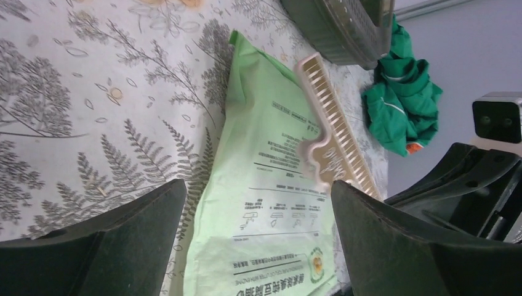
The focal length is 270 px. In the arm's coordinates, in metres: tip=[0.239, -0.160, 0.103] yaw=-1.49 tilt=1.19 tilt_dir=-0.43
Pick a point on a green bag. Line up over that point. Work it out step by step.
Green bag: at (261, 248)
Going straight down, the gripper lands at: (166, 179)
Gap right in the picture ≈ 0.110 m
Gap up in the picture ≈ -0.076 m
Picture right, in the arm's axes = (cos(yaw), sin(yaw)) = (cos(-1.49), sin(-1.49)) = (0.081, -0.997)
Picture up, in the arm's axes = (-sin(yaw), cos(yaw)) = (0.997, 0.081)
Move = gap right * picture right + gap up * picture up = 0.110 * (0.081, -0.997) + (-0.076) * (0.997, 0.081) = (-0.067, -0.116) m
Target = tip + move = (0.239, -0.160) + (-0.067, -0.116) = (0.172, -0.276) m
Length of the move = sqrt((-0.067)^2 + (-0.116)^2) = 0.134 m
Lined up before the move (within 0.02 m)? 0.134 >= 0.02, so no
